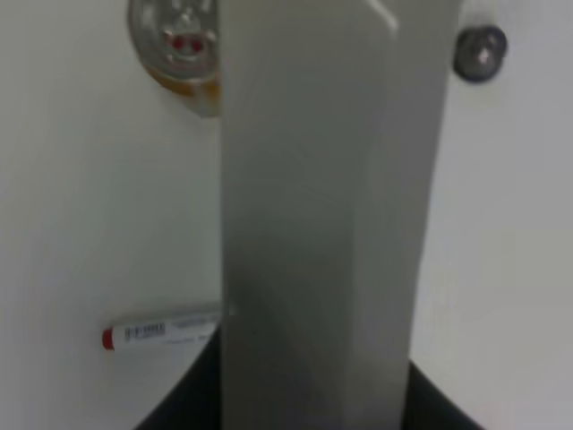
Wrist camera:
Operator: distance the point at (556,132) and the point at (540,307)
Use centimeters. No need to be exact. Say it as you would aloud.
Robot: twelve centimetres
Operator: Does the point at (175,148) sit beyond the 45 centimetres mark from the camera? Yes or no?
Robot: no
Operator: The point at (540,307) — depth (centimeters)? No need to be exact. Say it as you would aloud.
Robot: thirty-six centimetres
Operator: Tell me how far it is between the point at (457,253) and the point at (166,189). Use centimeters. No need to be exact. Say it as you would aloud.
Robot: twenty centimetres
Operator: Checking: how far is the point at (154,167) from my camera right now (centimeters)? No need to be exact. Say it as you would aloud.
Robot: thirty-six centimetres
Operator: Any idea how far the point at (175,148) is from the point at (136,226) (centimeters)? No need to be exact. Say it as you would aloud.
Robot: six centimetres
Operator: What's the z-distance of the point at (166,189) from the camera (centimeters)? No need to be exact. Say it as you would aloud.
Robot: thirty-six centimetres
